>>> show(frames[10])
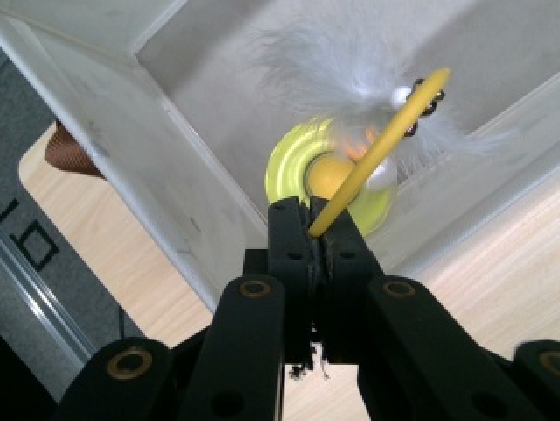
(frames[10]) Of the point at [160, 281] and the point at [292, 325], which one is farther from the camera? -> the point at [160, 281]
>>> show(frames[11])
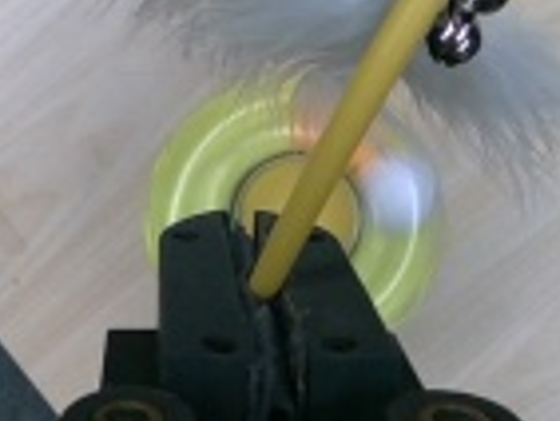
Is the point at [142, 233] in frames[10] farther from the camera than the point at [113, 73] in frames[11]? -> yes
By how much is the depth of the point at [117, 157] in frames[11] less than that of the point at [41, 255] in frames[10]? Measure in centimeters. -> 78.9 centimeters
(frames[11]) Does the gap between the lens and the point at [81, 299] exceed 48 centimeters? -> no
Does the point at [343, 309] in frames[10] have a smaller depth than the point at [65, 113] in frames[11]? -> yes
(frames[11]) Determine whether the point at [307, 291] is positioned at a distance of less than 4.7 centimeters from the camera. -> no
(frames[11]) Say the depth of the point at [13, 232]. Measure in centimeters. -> about 35.1 centimeters
